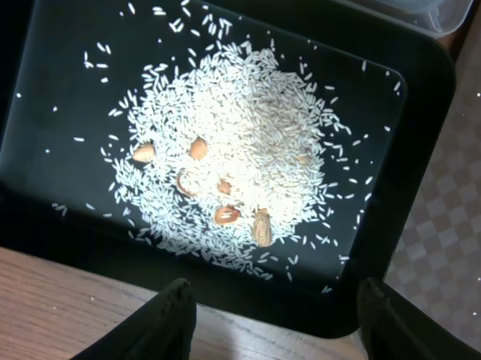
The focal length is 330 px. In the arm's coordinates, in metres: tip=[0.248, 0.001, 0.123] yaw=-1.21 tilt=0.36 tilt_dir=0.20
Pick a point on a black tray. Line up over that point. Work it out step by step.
Black tray: pixel (1, 214)
Spot straight below the gripper: (261, 211)
Offset right in the image ≈ -0.171 m
Offset up in the image ≈ -0.002 m
Image right, in the arm's axes = (cos(yaw), sin(yaw)) = (cos(-1.21), sin(-1.21)) = (0.353, -0.936)
Image up, in the arm's axes = (-sin(yaw), cos(yaw)) = (0.936, 0.353)
Move = offset right * image right + offset up * image up = -0.171 * (0.353, -0.936) + (-0.002) * (0.936, 0.353) = (-0.062, 0.159) m
Goal = tip + move = (0.248, 0.001) + (-0.062, 0.159) = (0.186, 0.160) m
Distance to move = sqrt((-0.062)^2 + 0.159^2) = 0.171 m
Lined up before moving (within 0.02 m)? 0.171 >= 0.02, so no
